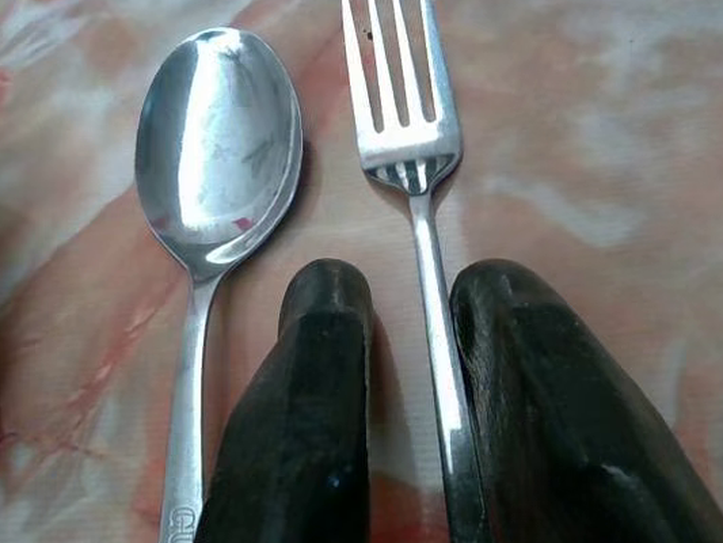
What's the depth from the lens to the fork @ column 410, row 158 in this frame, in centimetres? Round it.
12 cm

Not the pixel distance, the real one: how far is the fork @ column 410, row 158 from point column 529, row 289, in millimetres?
40 mm

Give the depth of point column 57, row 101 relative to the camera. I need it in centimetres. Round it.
16 cm

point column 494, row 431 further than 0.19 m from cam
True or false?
False

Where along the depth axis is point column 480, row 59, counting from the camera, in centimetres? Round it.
13 cm

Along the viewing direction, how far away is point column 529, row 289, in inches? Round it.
4 in

